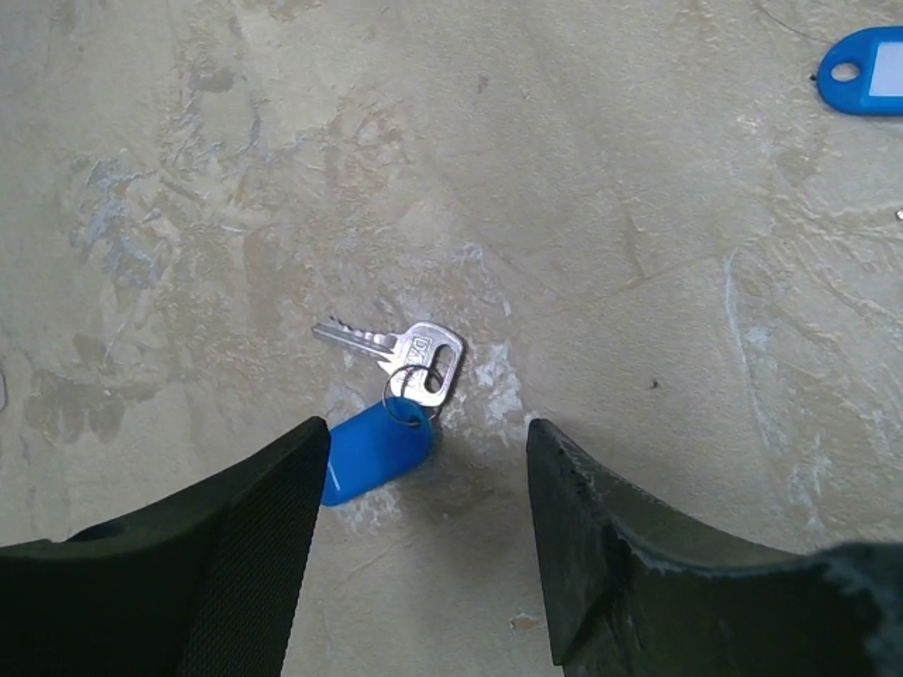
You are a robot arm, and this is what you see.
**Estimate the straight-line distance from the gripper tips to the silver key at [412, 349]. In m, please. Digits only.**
0.03

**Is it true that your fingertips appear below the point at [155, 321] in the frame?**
yes

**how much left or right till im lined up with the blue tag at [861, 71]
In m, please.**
0.11 to the right

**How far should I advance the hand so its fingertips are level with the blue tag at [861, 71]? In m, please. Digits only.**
0.06

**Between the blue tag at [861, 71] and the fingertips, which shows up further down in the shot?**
the fingertips

